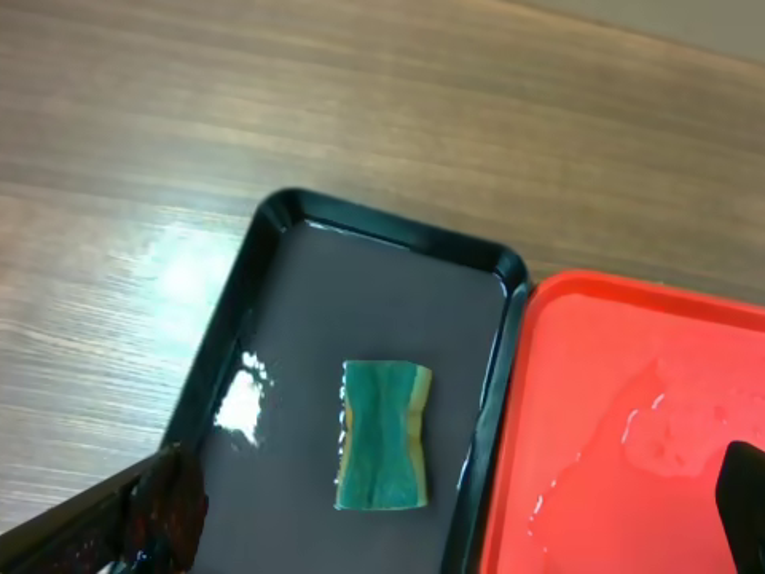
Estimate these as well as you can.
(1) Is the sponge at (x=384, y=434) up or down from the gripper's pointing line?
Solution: down
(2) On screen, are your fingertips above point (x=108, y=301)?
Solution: no
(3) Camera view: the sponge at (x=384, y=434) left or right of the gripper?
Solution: left
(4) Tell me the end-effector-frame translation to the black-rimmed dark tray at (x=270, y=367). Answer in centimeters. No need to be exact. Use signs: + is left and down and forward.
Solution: [13, 13, 22]
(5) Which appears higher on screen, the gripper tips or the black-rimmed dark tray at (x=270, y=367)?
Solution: the black-rimmed dark tray at (x=270, y=367)
